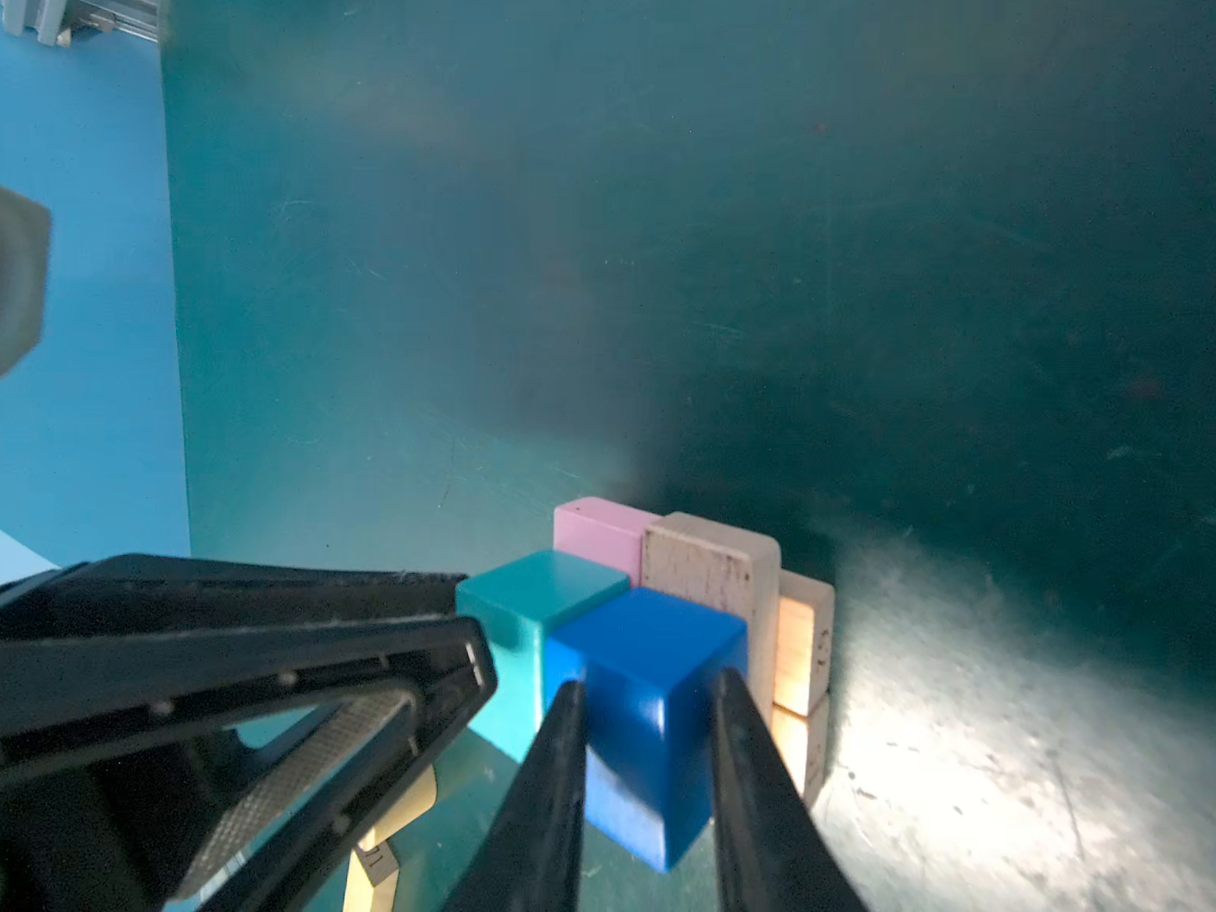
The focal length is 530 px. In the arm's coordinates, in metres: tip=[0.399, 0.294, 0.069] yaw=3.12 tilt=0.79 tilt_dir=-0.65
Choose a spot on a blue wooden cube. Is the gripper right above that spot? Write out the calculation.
Blue wooden cube: pixel (648, 649)
Spot straight below the gripper: (629, 706)
Gap right in the image: about 0.002 m
Gap up in the image: about 0.008 m
Image right, in the arm's axes = (cos(yaw), sin(yaw)) = (cos(3.12), sin(3.12)) = (-1.000, 0.022)
Image up, in the arm's axes = (-sin(yaw), cos(yaw)) = (-0.022, -1.000)
Move = gap right * image right + gap up * image up = 0.002 * (-1.000, 0.022) + 0.008 * (-0.022, -1.000) = (-0.002, -0.008) m
Goal = tip + move = (0.399, 0.294) + (-0.002, -0.008) = (0.397, 0.286) m
Length of the move = sqrt((-0.002)^2 + (-0.008)^2) = 0.008 m
Lined up (within 0.02 m)? 0.008 < 0.02, so yes
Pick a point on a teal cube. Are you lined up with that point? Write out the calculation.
Teal cube: pixel (528, 596)
Spot straight below the gripper: (629, 706)
Gap right in the image: about -0.028 m
Gap up in the image: about 0.011 m
Image right, in the arm's axes = (cos(yaw), sin(yaw)) = (cos(3.12), sin(3.12)) = (-1.000, 0.022)
Image up, in the arm's axes = (-sin(yaw), cos(yaw)) = (-0.022, -1.000)
Move = gap right * image right + gap up * image up = -0.028 * (-1.000, 0.022) + 0.011 * (-0.022, -1.000) = (0.028, -0.012) m
Goal = tip + move = (0.399, 0.294) + (0.028, -0.012) = (0.427, 0.282) m
Length of the move = sqrt(0.028^2 + (-0.012)^2) = 0.030 m
Lined up (within 0.02 m)? 0.030 >= 0.02, so no
